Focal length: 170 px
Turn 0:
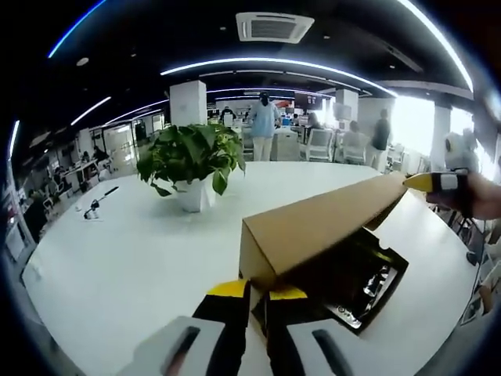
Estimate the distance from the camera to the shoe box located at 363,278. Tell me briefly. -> Close to 22.7 cm.
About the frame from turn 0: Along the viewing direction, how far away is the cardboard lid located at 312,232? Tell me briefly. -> Roughly 9.8 cm from the viewpoint.
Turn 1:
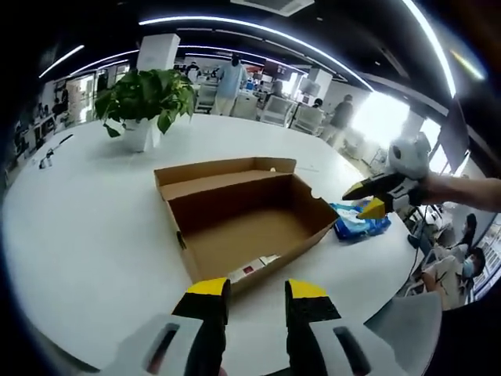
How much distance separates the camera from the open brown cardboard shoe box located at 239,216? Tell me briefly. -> Maybe 35.8 cm.
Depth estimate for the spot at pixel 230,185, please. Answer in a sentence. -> That's 29.8 cm.
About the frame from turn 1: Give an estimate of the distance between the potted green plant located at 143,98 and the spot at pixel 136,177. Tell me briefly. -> About 22.1 cm apart.
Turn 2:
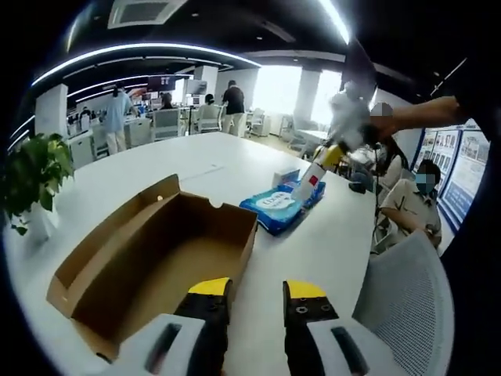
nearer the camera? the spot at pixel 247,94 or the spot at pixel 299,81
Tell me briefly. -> Looks like the spot at pixel 299,81.
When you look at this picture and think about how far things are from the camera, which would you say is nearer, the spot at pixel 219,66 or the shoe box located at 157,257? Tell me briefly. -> the shoe box located at 157,257
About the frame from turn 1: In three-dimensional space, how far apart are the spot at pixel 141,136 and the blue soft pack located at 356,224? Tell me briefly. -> 70.5 cm or so.
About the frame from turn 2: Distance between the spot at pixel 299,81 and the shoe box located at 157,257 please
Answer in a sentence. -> It comes to 480.6 cm.
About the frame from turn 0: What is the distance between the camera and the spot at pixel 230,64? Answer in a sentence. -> That's 312.2 cm.
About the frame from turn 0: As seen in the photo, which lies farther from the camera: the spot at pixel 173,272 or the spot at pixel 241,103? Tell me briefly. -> Probably the spot at pixel 241,103.
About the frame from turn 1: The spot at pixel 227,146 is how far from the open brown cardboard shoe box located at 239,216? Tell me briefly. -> Approximately 36.8 cm.
